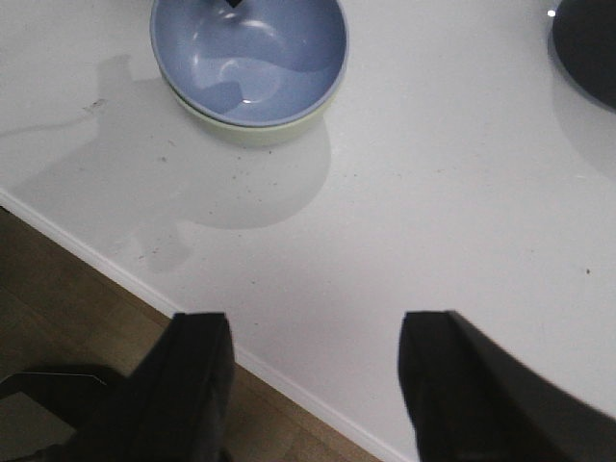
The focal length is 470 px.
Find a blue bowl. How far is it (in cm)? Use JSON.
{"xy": [260, 63], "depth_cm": 38.5}
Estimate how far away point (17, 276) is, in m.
1.039
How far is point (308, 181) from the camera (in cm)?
36.9
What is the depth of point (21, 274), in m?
1.041
